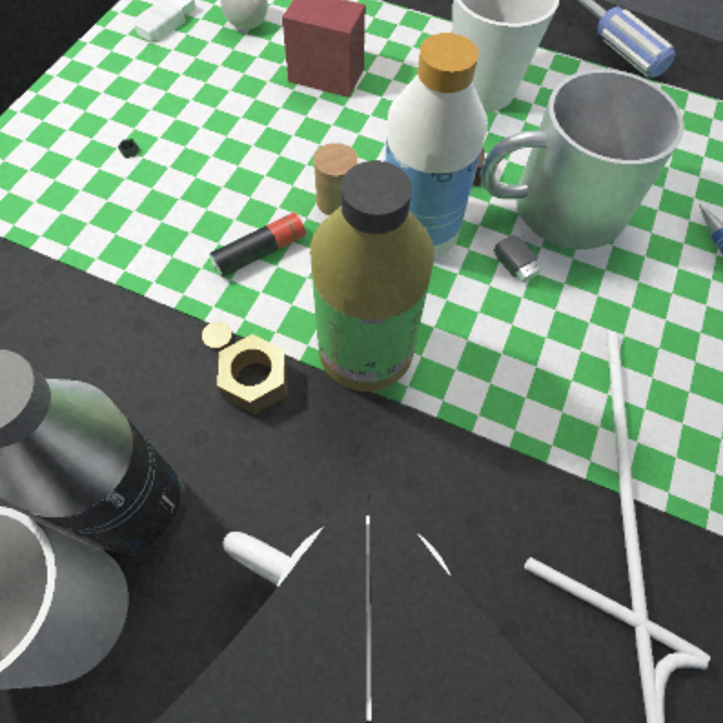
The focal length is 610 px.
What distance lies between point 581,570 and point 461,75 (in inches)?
10.60

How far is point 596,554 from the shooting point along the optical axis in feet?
1.110

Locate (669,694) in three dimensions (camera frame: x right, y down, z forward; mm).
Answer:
(154, 166, 310)

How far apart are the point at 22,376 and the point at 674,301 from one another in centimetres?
38.8

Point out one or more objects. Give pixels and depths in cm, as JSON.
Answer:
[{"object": "nut", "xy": [246, 357], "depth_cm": 37.5}, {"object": "battery", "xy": [257, 244], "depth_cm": 40.1}, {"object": "coin", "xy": [217, 336], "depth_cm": 38.7}, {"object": "bottle", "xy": [62, 452], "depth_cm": 21.9}]

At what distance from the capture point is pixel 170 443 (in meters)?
0.360

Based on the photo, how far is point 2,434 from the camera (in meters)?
0.194

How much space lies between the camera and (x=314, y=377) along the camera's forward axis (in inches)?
14.99

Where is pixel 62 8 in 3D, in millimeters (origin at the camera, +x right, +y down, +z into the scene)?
(-368, -435, 732)

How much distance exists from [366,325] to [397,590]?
8.51 inches

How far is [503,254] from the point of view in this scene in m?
0.409

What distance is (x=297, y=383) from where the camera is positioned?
1.243ft

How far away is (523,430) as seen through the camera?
0.366m

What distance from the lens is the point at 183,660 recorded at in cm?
31.1
